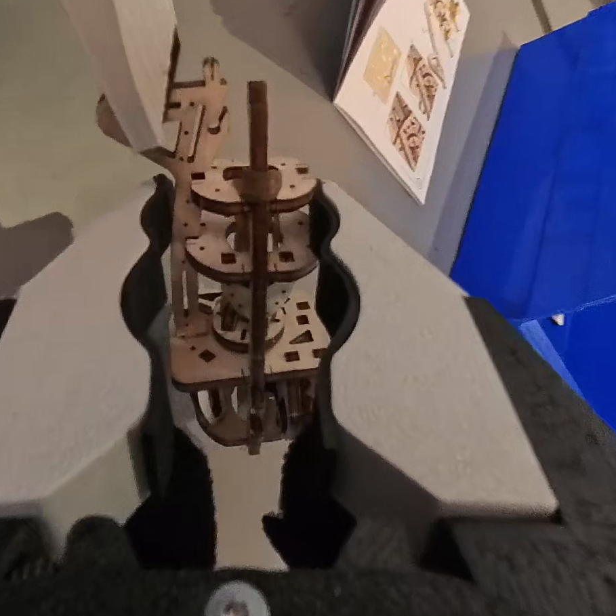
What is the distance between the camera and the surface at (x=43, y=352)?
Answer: Roughly 3.2 in
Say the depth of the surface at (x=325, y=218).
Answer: Roughly 4.7 in
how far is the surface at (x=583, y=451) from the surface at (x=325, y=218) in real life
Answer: Roughly 2.6 in
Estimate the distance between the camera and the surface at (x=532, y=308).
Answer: Roughly 11.5 in
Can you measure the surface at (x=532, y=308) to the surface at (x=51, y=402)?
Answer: Roughly 10.3 in
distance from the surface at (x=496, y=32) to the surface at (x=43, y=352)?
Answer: Roughly 17.6 in
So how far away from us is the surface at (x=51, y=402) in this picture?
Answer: Roughly 2.9 in
